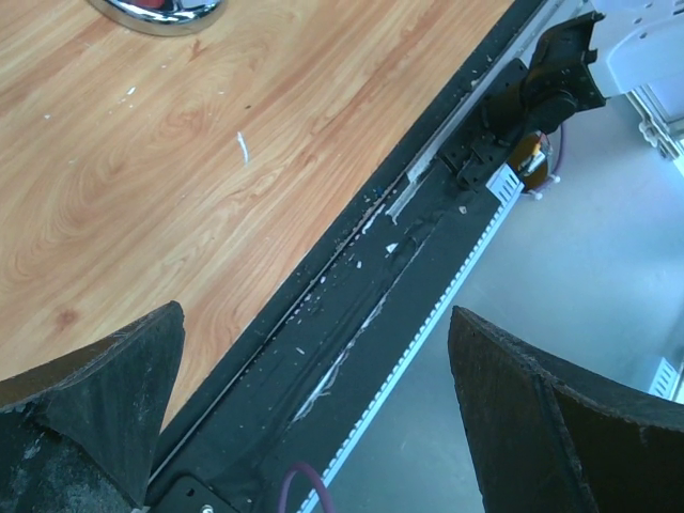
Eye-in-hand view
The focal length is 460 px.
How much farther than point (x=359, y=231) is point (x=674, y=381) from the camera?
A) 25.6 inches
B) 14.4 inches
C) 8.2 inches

C)

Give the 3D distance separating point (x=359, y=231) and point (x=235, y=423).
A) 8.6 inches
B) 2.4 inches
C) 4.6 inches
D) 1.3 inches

A)

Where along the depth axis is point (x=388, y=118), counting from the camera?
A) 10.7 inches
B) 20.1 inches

B)

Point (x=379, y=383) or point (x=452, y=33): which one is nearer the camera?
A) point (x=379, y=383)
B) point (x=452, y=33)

A)

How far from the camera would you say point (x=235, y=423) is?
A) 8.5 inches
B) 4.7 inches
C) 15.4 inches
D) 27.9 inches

C)

